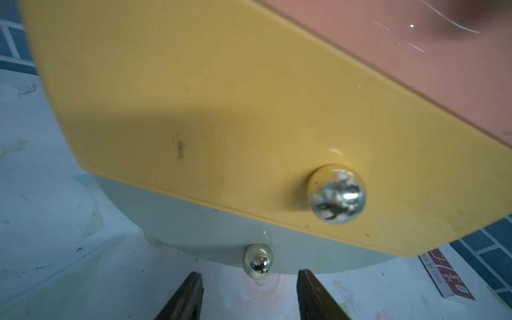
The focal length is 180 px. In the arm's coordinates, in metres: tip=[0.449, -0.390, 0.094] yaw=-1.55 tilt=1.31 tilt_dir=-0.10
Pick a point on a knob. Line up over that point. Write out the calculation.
Knob: pixel (336, 194)
Where the gripper would land: (211, 309)
Offset right in the picture ≈ 0.007 m
Offset up in the picture ≈ 0.005 m
Picture right, in the arm's axes = (cos(yaw), sin(yaw)) = (cos(-1.55), sin(-1.55)) = (0.021, -1.000)
Picture up, in the arm's axes = (-sin(yaw), cos(yaw)) = (1.000, 0.021)
Move = offset right × picture right + offset up × picture up = 0.007 × (0.021, -1.000) + 0.005 × (1.000, 0.021) = (0.005, -0.007) m
Target = tip + move = (0.449, -0.390) + (0.005, -0.007) = (0.454, -0.397) m
Length of the move = √(0.005² + (-0.007)²) = 0.009 m
Lined up before moving (within 0.02 m)? 0.009 < 0.02, so yes
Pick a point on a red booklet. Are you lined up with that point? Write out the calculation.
Red booklet: pixel (454, 290)
Where the gripper would land: (211, 309)
Offset right in the picture ≈ 0.350 m
Offset up in the picture ≈ 0.043 m
Picture right, in the arm's axes = (cos(yaw), sin(yaw)) = (cos(-1.55), sin(-1.55)) = (0.021, -1.000)
Picture up, in the arm's axes = (-sin(yaw), cos(yaw)) = (1.000, 0.021)
Move = offset right × picture right + offset up × picture up = 0.350 × (0.021, -1.000) + 0.043 × (1.000, 0.021) = (0.050, -0.349) m
Target = tip + move = (0.449, -0.390) + (0.050, -0.349) = (0.499, -0.739) m
Length of the move = √(0.050² + (-0.349)²) = 0.353 m
Lined up (within 0.02 m)? 0.353 ≥ 0.02, so no
